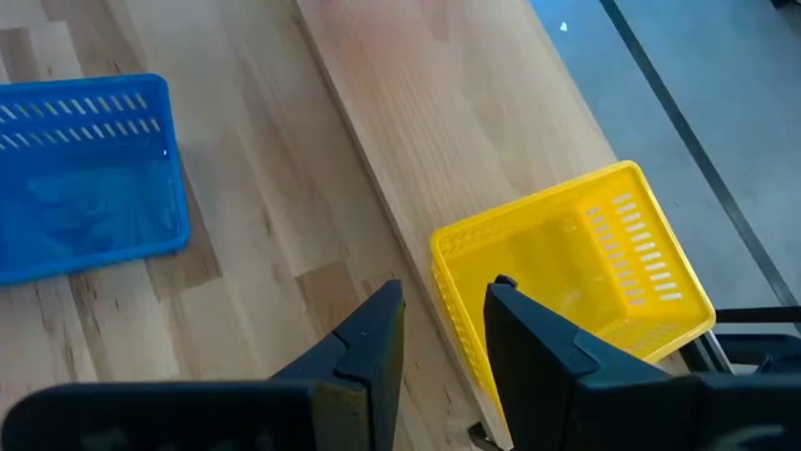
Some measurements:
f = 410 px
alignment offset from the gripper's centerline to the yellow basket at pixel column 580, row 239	Right by 11.9 cm and down by 6.1 cm.
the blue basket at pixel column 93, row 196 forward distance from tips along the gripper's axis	16.7 cm.
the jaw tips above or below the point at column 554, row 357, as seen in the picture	Above.
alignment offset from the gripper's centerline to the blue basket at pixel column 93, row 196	Left by 22.5 cm and down by 2.1 cm.
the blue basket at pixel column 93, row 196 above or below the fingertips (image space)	Above.
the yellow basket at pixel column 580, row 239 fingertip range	23.0 cm.
